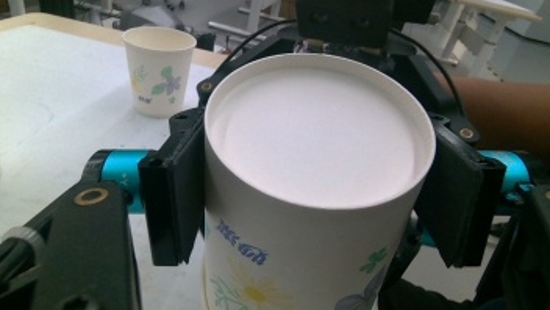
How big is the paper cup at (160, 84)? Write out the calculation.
True span ≈ 9.9 cm
Edges: (160, 27), (160, 116)
Apparent span = 116 - 27 = 89 px
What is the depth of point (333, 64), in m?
0.091
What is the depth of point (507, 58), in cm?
336.7
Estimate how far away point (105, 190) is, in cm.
6.8
